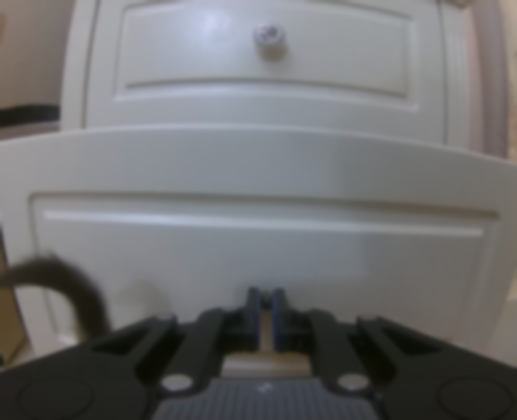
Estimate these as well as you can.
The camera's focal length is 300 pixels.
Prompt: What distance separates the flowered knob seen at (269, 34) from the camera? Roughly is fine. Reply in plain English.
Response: Somewhere near 25 cm.

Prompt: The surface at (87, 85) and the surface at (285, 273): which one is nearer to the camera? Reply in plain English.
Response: The surface at (285, 273) is in front.

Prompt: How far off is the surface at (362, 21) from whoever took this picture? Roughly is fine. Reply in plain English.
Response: The depth is 26 cm.

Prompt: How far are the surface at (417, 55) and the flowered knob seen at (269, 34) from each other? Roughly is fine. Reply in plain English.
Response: Best guess: 17 cm.

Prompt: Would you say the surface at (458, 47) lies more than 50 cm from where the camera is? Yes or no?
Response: no

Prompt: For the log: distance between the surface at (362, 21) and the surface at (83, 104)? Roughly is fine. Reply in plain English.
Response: approx 31 cm

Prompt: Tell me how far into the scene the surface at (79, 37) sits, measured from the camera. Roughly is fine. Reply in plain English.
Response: It's roughly 26 cm from the lens.

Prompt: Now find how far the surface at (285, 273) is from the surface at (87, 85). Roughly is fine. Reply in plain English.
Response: About 29 cm apart.

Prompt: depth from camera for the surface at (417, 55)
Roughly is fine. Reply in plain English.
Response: It's roughly 27 cm from the lens.

